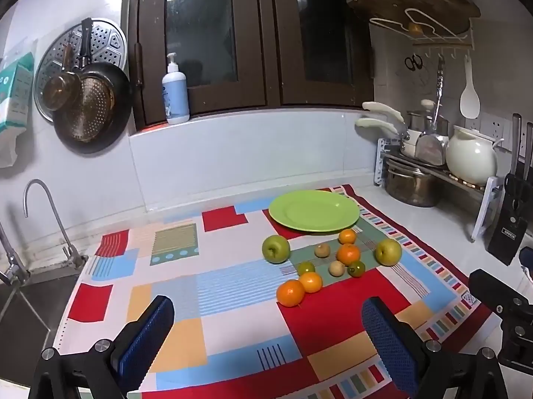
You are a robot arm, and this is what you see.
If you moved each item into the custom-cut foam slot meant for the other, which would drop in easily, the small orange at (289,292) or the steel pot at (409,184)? the small orange
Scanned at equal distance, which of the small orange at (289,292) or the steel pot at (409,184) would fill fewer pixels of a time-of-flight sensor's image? the small orange
